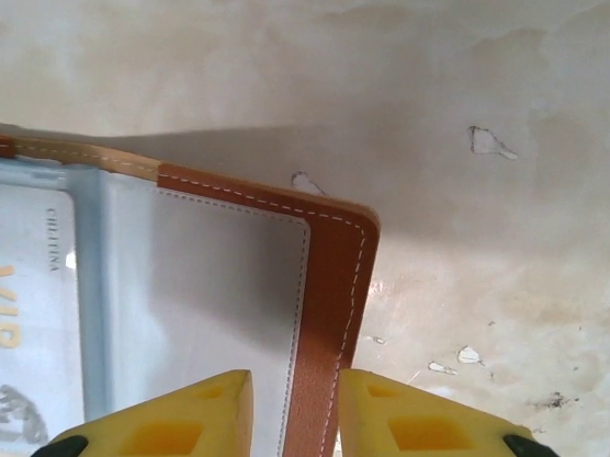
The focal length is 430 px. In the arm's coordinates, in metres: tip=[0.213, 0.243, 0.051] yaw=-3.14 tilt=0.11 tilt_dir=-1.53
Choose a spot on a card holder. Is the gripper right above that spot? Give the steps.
Card holder: pixel (210, 274)
Where the gripper would land: (296, 338)
Offset right in the image: about -0.023 m
Offset up in the image: about 0.014 m
Image right, in the arm's axes = (cos(yaw), sin(yaw)) = (cos(-3.14), sin(-3.14)) = (-1.000, -0.002)
Image up, in the arm's axes = (-sin(yaw), cos(yaw)) = (0.002, -1.000)
Move = offset right * image right + offset up * image up = -0.023 * (-1.000, -0.002) + 0.014 * (0.002, -1.000) = (0.023, -0.014) m
Target = tip + move = (0.213, 0.243) + (0.023, -0.014) = (0.236, 0.229) m
Length of the move = sqrt(0.023^2 + (-0.014)^2) = 0.027 m
Lined up (within 0.02 m)? 0.027 >= 0.02, so no
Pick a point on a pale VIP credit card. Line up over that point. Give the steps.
Pale VIP credit card: pixel (12, 362)
Where the gripper would land: (296, 338)
Offset right in the image: about -0.084 m
Offset up in the image: about -0.016 m
Image right, in the arm's axes = (cos(yaw), sin(yaw)) = (cos(-3.14), sin(-3.14)) = (-1.000, -0.002)
Image up, in the arm's axes = (-sin(yaw), cos(yaw)) = (0.002, -1.000)
Move = offset right * image right + offset up * image up = -0.084 * (-1.000, -0.002) + (-0.016) * (0.002, -1.000) = (0.084, 0.016) m
Target = tip + move = (0.213, 0.243) + (0.084, 0.016) = (0.297, 0.259) m
Length of the move = sqrt(0.084^2 + 0.016^2) = 0.086 m
Lined up before the move (within 0.02 m)? 0.086 >= 0.02, so no
